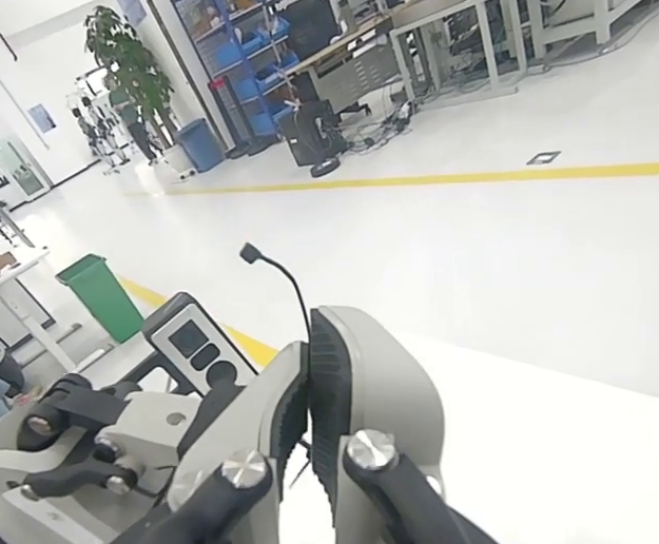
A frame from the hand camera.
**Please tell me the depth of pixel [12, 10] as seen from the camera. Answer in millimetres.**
Roughly 5653 millimetres.

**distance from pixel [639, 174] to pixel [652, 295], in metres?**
I'd say 0.781 metres.

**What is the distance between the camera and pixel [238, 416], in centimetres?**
Somewhere near 9.6 centimetres.

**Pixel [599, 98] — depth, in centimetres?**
Estimated at 278.0 centimetres.

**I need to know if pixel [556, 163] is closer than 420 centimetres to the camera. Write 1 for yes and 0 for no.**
1

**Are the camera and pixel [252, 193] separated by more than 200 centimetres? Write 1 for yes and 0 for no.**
1

